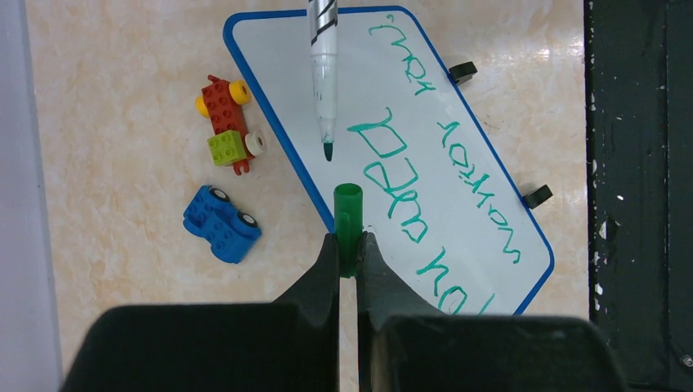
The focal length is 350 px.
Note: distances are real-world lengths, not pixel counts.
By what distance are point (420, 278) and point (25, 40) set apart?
63.8 centimetres

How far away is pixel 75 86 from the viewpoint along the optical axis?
0.49 meters

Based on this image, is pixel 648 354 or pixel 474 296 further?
pixel 648 354

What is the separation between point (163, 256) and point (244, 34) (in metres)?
0.35

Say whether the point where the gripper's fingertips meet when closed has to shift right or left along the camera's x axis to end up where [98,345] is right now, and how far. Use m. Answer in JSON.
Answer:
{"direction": "left", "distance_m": 0.023}

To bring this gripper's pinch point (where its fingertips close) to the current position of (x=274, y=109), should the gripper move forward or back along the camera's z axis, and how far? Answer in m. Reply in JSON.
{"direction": "forward", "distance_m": 0.083}

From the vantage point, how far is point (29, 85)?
504mm

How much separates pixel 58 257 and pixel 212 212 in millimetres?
295

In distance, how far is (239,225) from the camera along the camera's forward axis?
16.15 inches

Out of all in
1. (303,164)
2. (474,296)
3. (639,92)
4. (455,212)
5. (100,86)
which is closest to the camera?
(303,164)

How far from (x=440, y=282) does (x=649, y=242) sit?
9.68 inches

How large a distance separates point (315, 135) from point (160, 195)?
0.32 m

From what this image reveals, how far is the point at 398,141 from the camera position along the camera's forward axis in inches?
11.16

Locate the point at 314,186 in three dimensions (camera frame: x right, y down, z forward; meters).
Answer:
(-0.024, -0.006, 0.227)

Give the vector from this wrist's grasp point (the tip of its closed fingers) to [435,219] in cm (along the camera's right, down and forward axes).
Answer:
(6.5, -0.1, 12.5)

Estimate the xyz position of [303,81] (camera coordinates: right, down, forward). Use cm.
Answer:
(-3.5, -8.3, 25.3)

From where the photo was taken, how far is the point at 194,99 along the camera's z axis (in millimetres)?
447

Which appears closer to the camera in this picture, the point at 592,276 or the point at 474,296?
the point at 474,296

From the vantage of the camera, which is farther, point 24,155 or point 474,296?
point 24,155

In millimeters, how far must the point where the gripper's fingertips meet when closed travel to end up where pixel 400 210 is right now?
116

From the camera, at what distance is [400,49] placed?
0.33 metres

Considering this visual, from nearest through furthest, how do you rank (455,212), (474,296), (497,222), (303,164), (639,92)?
(303,164)
(474,296)
(455,212)
(497,222)
(639,92)

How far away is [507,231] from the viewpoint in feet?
1.04

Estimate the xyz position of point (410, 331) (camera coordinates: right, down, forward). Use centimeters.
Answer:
(0.5, 1.3, 3.3)

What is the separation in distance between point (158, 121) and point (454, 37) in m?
0.38

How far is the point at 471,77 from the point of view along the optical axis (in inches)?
14.68

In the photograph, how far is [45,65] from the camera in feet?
1.63
